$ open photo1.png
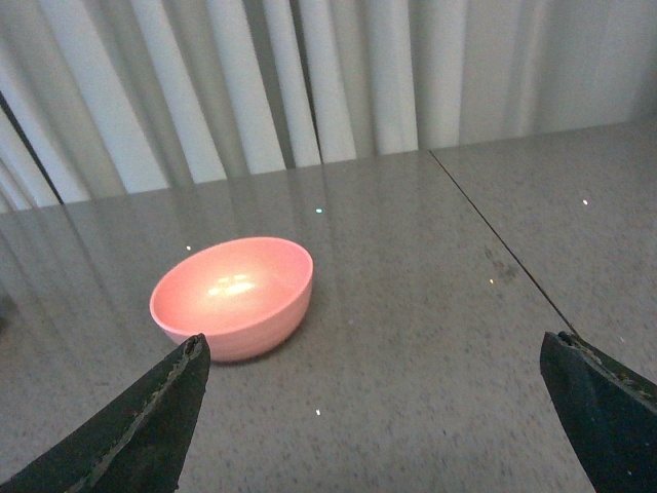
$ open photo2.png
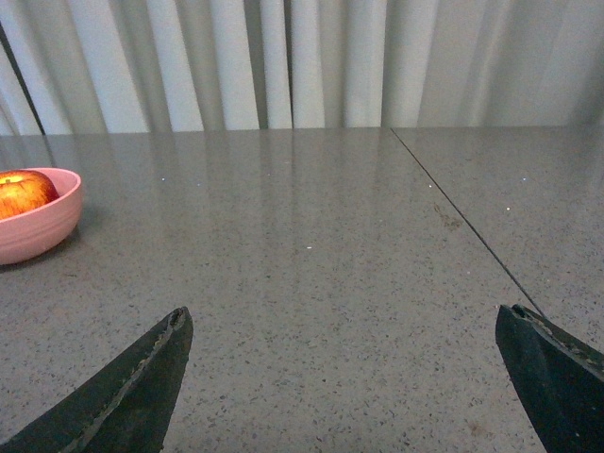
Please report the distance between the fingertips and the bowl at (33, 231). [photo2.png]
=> 31.8cm
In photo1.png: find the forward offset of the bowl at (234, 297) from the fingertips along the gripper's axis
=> 24.4cm
